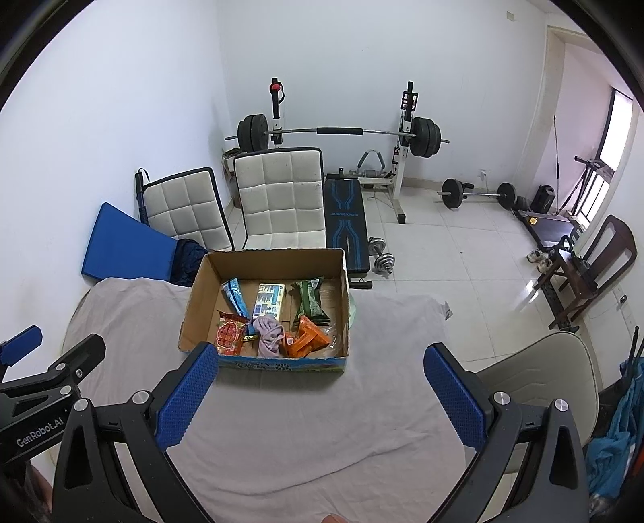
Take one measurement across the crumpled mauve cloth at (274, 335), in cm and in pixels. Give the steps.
Physical span ≈ 5.1 cm
Edges: (259, 339), (284, 334)
Span in the image = √((284 - 259)² + (339 - 334)²) = 25 px
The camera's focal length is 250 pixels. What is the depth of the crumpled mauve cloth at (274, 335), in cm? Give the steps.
Depth = focal length · physical span / span in the image = 250 · 5.1 / 25 = 51.0 cm
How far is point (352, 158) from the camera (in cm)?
196.7
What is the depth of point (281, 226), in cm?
116.8
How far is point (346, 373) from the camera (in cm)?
47.6
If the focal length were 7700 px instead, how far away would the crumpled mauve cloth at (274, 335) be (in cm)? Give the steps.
Depth = focal length · physical span / span in the image = 7700 · 5.1 / 25 = 1570.8 cm
